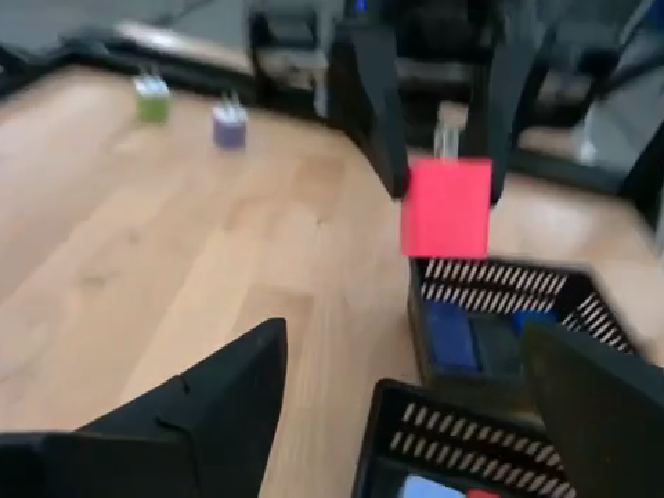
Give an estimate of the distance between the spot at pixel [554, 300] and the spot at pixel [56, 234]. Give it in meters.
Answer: 0.39 m.
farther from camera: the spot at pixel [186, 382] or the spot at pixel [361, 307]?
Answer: The spot at pixel [361, 307].
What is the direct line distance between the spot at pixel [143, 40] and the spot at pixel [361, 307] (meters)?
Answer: 0.51 m.
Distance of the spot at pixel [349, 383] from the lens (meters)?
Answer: 0.29 m.
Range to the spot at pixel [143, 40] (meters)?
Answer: 0.62 m.
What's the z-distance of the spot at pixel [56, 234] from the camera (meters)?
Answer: 0.34 m.
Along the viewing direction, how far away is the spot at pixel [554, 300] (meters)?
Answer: 0.35 m.
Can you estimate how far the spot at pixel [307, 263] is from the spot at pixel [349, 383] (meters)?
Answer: 0.11 m.
